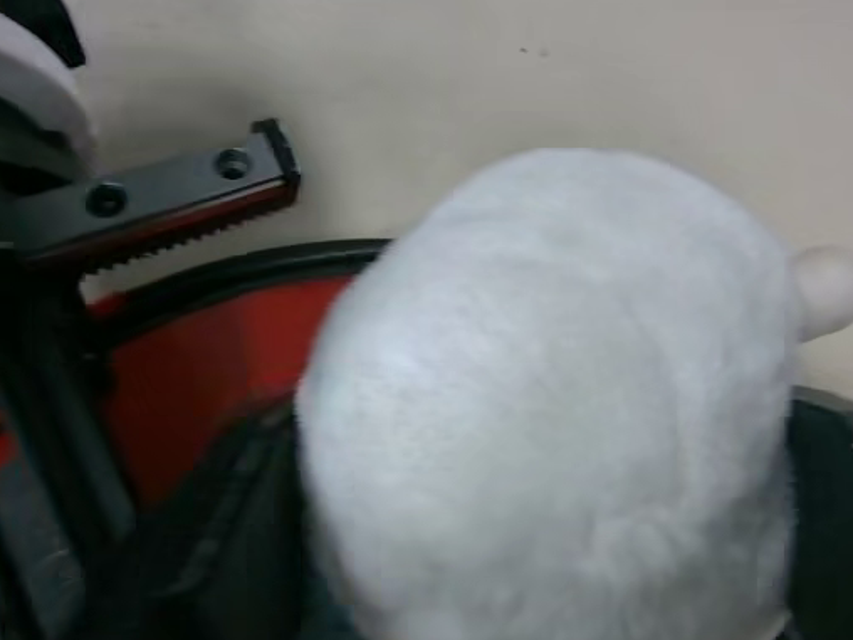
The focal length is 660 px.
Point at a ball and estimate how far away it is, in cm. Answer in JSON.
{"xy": [563, 422], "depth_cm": 7.1}
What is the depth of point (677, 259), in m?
0.083
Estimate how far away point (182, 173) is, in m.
0.109
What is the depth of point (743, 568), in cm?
8.0
